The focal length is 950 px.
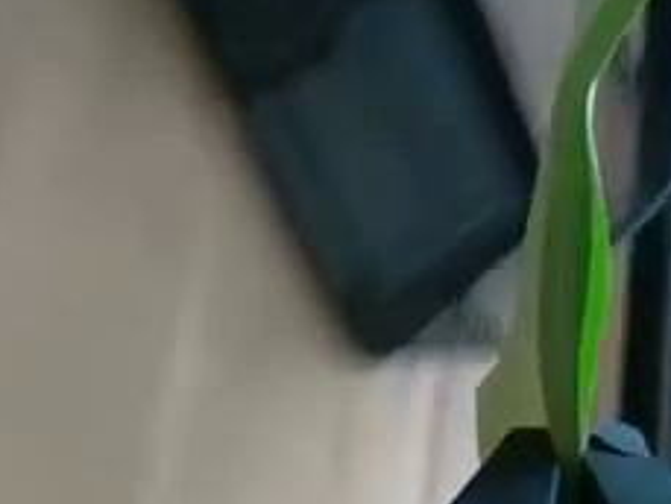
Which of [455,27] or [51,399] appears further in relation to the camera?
[455,27]

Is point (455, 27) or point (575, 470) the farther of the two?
point (455, 27)

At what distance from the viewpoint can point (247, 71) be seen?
238 millimetres

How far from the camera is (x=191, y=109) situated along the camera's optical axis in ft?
0.800

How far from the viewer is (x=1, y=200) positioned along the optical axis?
0.699 feet

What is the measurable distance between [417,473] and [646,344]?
119 mm

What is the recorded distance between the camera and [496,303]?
0.998 feet

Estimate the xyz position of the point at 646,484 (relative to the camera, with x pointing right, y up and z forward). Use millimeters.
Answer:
(29, -22, 85)

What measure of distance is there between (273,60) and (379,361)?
92 millimetres

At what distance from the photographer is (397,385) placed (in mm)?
277

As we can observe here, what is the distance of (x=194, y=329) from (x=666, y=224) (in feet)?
0.667

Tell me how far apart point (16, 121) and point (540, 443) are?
0.155m

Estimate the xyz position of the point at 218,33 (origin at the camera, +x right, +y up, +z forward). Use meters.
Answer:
(-0.027, 0.052, 0.240)

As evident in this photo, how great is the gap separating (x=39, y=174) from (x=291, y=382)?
0.081 metres

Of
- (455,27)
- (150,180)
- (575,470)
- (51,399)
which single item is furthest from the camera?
(455,27)

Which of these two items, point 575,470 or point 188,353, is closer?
point 575,470

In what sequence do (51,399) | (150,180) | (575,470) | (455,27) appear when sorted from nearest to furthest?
(575,470)
(51,399)
(150,180)
(455,27)

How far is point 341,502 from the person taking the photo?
0.259 meters

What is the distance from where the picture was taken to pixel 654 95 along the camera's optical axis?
1.234ft

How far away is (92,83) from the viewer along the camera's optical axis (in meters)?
0.229

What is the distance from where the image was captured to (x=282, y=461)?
0.249 m

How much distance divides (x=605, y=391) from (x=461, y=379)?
75 mm

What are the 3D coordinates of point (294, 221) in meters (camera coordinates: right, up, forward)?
(-0.010, 0.008, 0.257)
